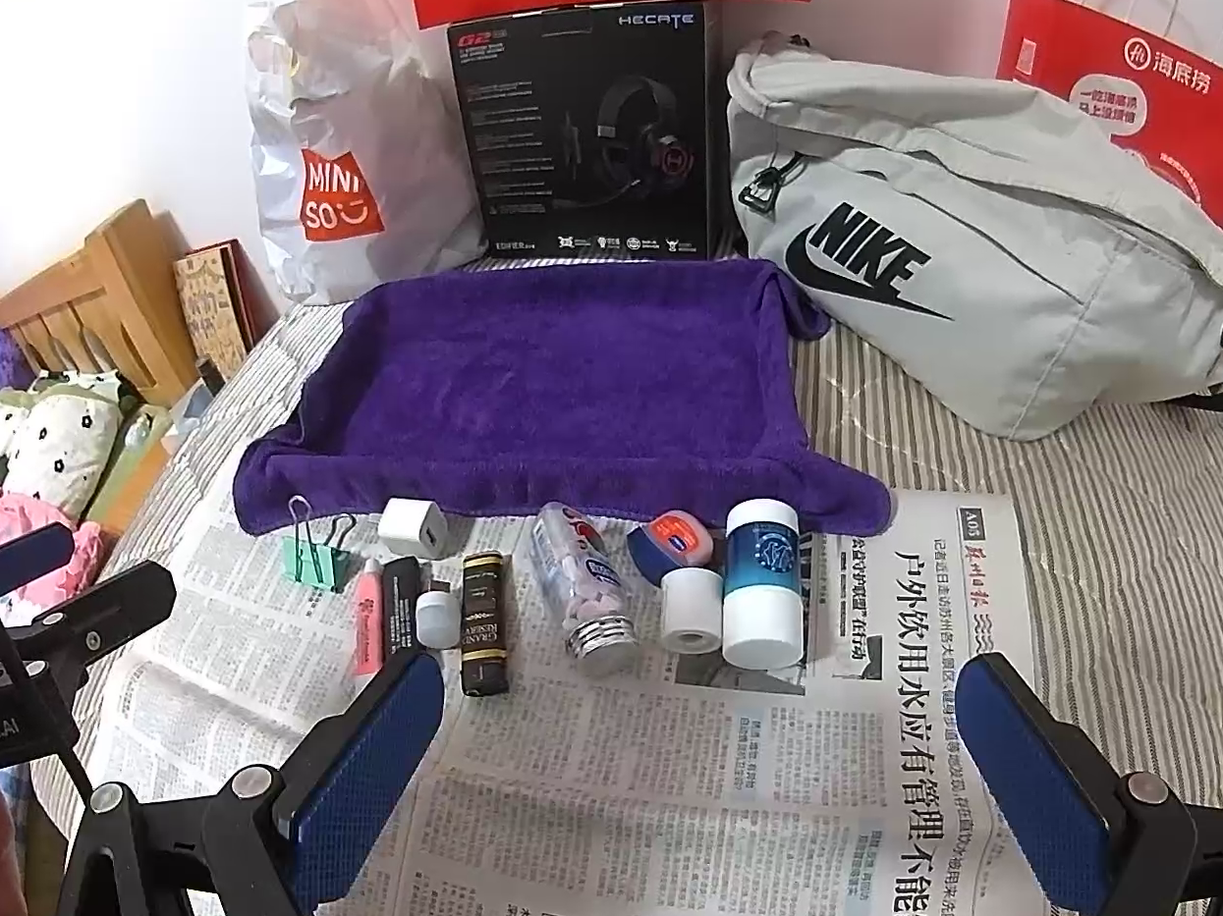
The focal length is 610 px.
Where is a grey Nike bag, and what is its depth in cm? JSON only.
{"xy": [969, 223], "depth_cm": 30.7}
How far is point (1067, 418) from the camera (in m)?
0.355
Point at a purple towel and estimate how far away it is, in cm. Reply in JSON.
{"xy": [625, 392], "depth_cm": 39.2}
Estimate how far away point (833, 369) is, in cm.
41.0
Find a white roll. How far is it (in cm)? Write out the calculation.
Position in the image: (690, 591)
Edges: (692, 567), (692, 654)
Apparent size = 654 - 567 = 87 px
Physical size: about 4.0 cm
Depth = focal length * physical size / apparent size = 610 * 4.0 / 87 = 28.0 cm
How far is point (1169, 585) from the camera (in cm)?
28.3
